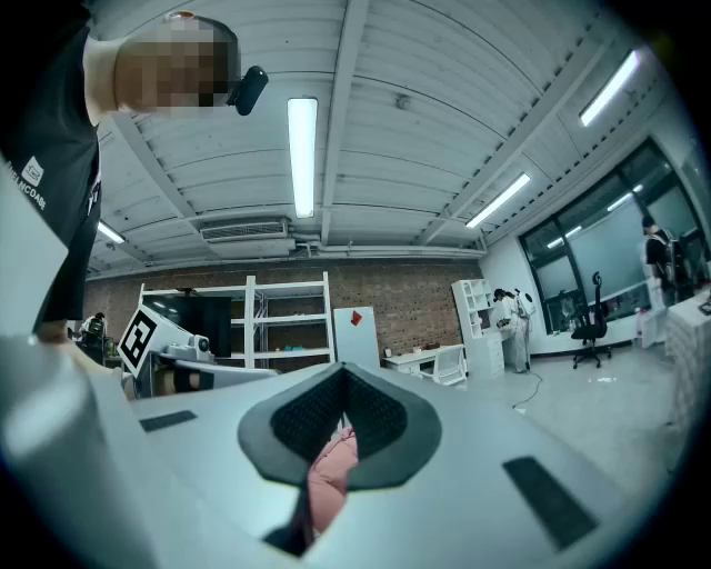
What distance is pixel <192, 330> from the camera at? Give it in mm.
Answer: 1460mm
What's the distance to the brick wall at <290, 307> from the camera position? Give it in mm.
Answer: 2494mm
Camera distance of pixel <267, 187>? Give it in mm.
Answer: 1645mm
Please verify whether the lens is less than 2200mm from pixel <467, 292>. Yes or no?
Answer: no
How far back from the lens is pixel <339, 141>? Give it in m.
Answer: 1.157m
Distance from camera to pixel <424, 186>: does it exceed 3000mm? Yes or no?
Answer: no
